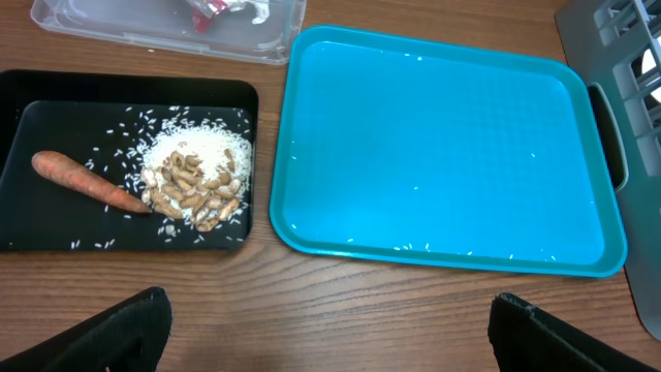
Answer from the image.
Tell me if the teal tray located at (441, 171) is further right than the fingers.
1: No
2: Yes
2
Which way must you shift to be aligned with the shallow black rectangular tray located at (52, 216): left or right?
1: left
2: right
1
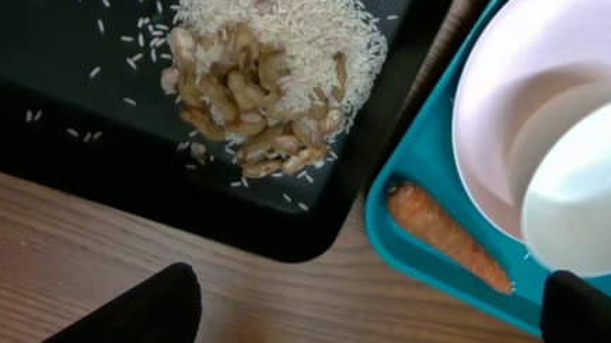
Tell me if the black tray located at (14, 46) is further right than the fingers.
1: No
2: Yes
1
